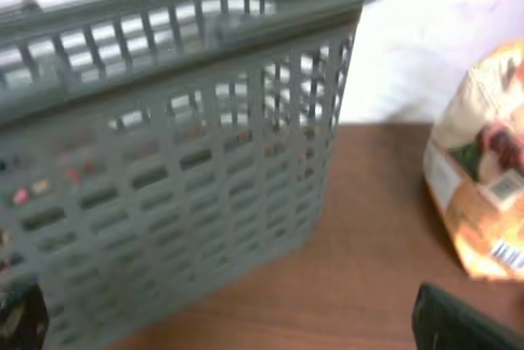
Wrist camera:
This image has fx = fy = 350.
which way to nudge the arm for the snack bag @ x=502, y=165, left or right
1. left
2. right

2

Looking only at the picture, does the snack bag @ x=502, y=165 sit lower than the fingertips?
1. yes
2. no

2

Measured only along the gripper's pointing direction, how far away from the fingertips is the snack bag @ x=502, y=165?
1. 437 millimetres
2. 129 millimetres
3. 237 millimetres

3

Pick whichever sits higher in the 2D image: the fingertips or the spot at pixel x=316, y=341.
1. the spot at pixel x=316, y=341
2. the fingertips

2

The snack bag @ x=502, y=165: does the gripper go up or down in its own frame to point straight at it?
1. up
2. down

2

